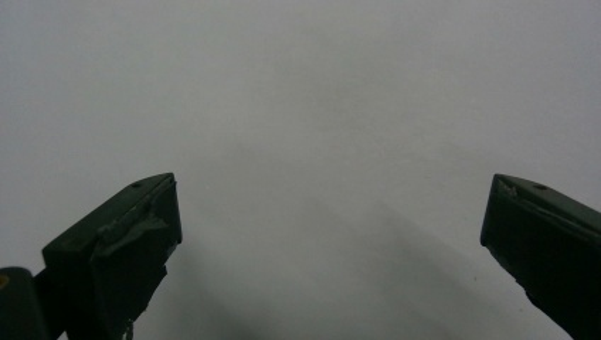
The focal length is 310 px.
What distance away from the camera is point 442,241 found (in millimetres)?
128

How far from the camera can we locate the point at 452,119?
0.479ft

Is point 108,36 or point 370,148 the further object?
point 108,36

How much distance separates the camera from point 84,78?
0.174 m

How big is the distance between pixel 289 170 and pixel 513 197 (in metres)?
0.090

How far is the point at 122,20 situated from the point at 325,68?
0.130 metres

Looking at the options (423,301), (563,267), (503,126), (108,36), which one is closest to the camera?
(563,267)

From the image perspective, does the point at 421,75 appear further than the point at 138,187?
Yes

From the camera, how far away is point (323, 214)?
136 millimetres

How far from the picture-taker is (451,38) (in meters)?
0.161

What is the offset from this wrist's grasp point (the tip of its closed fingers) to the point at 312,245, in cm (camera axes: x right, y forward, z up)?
(-0.3, 2.0, -2.6)

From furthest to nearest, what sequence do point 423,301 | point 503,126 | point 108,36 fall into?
point 108,36 → point 503,126 → point 423,301

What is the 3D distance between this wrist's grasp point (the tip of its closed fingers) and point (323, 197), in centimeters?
2.7

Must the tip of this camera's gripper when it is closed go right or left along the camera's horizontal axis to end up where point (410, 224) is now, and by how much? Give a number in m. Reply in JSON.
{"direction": "right", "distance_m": 0.038}

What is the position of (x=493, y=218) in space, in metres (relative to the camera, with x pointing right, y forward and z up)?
(0.052, 0.082, -0.013)

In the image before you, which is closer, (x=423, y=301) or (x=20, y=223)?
(x=423, y=301)

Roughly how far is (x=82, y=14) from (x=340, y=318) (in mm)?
229

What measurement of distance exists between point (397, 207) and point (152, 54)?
0.515 feet

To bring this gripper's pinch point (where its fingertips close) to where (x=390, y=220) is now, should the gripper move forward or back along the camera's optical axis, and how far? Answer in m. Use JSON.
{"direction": "forward", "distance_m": 0.021}

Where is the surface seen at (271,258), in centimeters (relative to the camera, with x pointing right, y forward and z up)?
(-1.2, 13.2, -3.8)

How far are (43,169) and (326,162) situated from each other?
14.4cm

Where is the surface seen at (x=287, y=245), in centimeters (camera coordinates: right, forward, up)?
(-0.6, 13.3, -3.3)

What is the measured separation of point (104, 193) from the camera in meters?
0.149

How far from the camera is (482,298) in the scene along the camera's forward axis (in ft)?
0.395

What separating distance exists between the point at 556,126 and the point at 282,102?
0.129 m

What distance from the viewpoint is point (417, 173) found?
5.47 inches

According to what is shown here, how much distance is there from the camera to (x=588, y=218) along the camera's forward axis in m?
0.062
